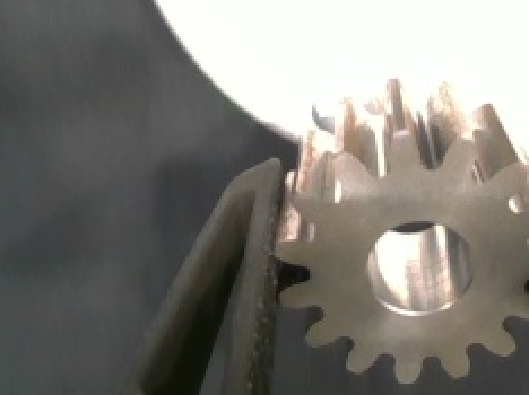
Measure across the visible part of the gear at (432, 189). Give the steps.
Real size ≈ 4.2 cm
Opposite edges: (395, 364), (453, 93)
Size in pixels = √((453 − 395)² + (364 − 93)²) = 277 px
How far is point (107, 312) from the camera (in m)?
0.196
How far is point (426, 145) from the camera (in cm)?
10.4
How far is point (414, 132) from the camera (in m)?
0.103
